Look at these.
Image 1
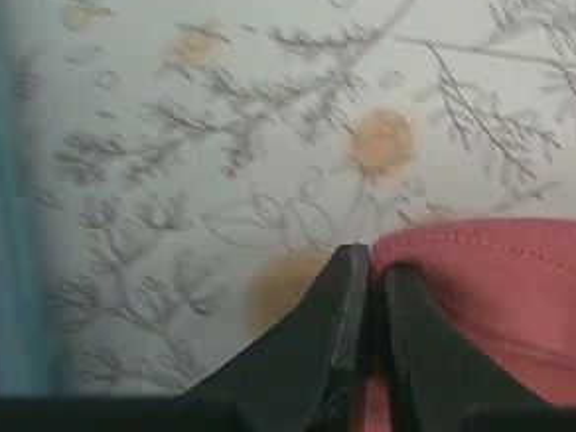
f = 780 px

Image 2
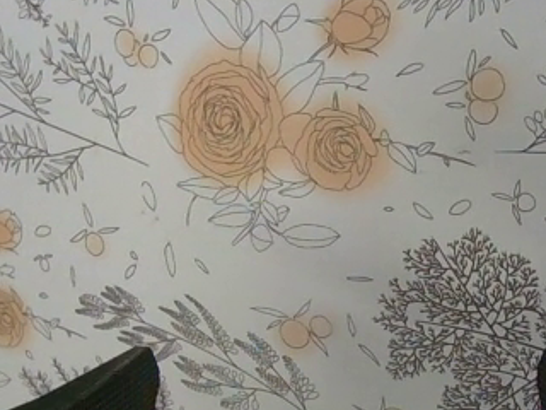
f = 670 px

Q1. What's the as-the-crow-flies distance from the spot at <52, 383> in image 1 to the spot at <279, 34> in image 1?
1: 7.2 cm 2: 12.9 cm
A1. 2

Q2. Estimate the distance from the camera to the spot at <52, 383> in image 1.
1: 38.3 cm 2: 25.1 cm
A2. 2

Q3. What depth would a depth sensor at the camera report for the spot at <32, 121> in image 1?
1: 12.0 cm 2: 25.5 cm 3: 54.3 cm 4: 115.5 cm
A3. 2

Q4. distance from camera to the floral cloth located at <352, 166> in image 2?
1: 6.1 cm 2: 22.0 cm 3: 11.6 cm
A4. 2

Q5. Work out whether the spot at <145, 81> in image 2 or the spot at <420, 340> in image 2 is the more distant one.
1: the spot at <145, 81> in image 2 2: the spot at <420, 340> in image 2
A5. 1

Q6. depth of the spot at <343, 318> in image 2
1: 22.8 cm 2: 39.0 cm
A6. 1

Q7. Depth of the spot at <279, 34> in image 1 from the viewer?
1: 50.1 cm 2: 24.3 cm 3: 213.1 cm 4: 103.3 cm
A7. 2

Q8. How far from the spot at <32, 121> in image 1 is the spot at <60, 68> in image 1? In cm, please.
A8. 1.9 cm

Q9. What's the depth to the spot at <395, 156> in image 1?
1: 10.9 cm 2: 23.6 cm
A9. 2

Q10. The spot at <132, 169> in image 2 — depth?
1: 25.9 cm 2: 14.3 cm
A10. 1

